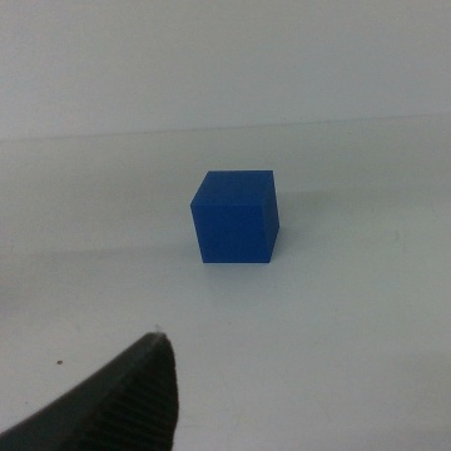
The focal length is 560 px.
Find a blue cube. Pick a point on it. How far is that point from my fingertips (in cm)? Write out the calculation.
Where the fingertips would meet: pixel (343, 381), depth ≈ 11.9 cm
Blue cube: pixel (234, 206), depth ≈ 38.3 cm
Ahead = object depth - fingertip depth = 38.3 - 11.9 = 26.4 cm
Right of the fingertips ≈ -5.7 cm
Down from the fingertips ≈ -4.7 cm
Distance = √(ahead² + right² + down²) = √(26.4² + (-5.7)² + (-4.7)²) = 27.4 cm
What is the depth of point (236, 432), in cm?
29.2
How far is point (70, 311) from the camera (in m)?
0.38
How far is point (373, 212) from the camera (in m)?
0.46
